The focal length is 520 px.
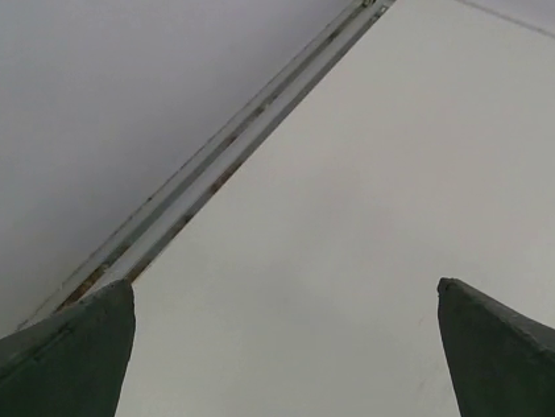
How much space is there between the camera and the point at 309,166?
0.428 meters

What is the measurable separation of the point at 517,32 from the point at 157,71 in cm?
41.1

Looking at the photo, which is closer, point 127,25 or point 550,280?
point 127,25

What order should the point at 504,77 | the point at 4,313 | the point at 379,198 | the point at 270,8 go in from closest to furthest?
the point at 4,313, the point at 379,198, the point at 270,8, the point at 504,77

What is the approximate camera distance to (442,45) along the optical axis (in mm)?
544

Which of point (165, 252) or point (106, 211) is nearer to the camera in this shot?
point (165, 252)

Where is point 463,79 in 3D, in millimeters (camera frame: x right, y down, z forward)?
(186, -128, 511)

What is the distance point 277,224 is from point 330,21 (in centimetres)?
33.0

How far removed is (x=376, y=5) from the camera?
0.616 m

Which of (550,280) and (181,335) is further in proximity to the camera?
(550,280)

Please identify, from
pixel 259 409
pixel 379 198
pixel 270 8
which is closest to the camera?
pixel 259 409

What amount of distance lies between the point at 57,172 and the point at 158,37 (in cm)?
11.8

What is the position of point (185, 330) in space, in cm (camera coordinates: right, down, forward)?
(-6.0, 8.0, 33.3)

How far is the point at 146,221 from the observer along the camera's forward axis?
44.3 cm

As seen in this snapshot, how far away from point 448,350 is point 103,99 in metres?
0.292

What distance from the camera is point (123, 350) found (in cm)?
13.8

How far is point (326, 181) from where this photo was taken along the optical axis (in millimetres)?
418

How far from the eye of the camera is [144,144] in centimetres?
41.5

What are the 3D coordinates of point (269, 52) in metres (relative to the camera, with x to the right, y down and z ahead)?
(-0.008, -0.157, 0.524)

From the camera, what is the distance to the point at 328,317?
34.4 centimetres

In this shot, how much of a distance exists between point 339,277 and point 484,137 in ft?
0.678

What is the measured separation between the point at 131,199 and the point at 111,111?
94mm

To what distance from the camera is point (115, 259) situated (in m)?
0.418
